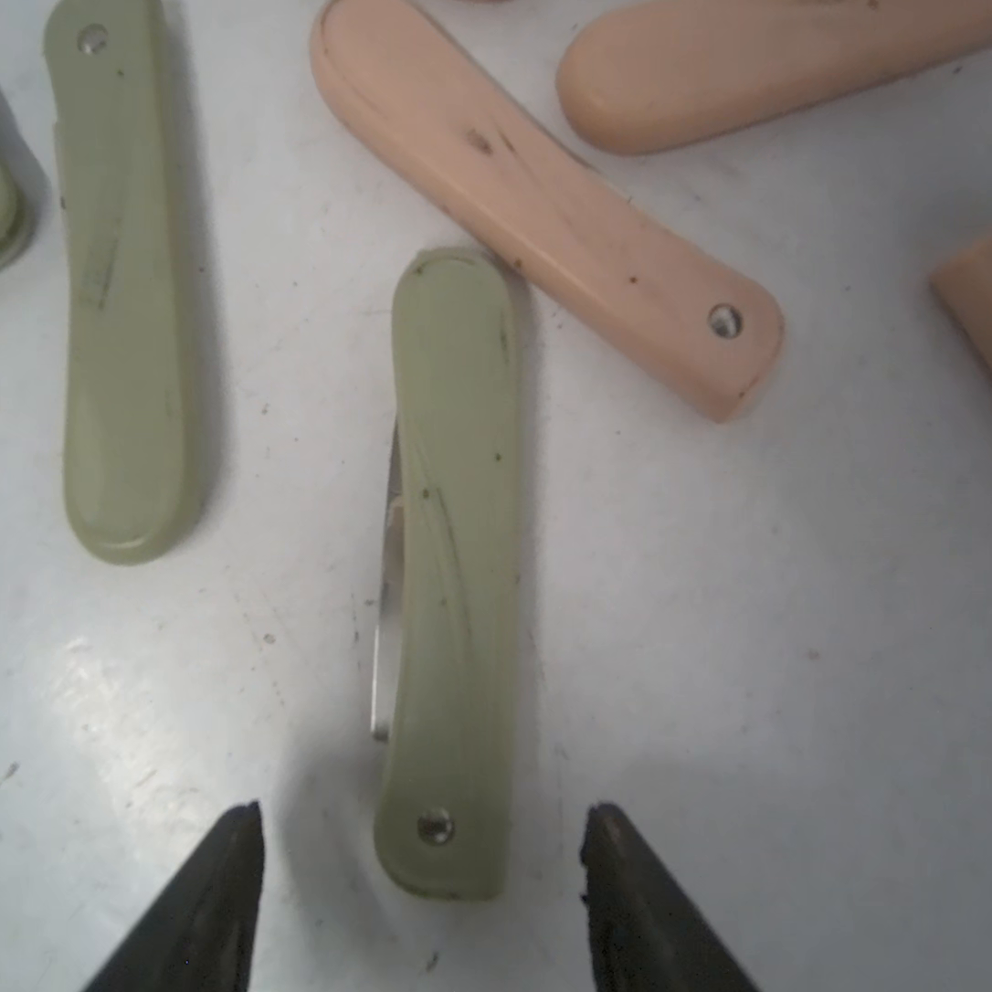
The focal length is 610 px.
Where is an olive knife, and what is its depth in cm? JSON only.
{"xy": [452, 567], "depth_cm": 9.9}
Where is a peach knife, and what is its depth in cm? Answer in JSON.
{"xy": [546, 206], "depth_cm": 10.5}
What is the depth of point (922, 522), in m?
0.11
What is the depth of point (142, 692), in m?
0.11
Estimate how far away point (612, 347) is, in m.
0.11
